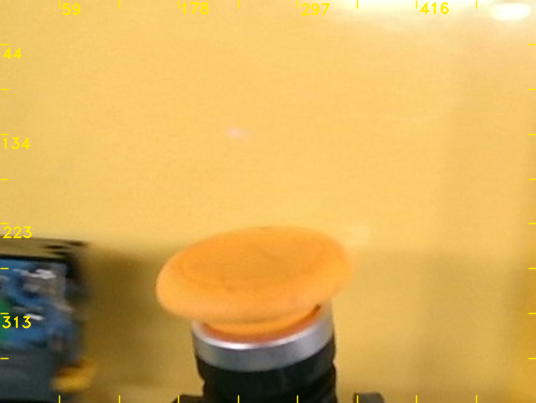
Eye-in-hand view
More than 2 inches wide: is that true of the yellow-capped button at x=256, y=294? Nope.
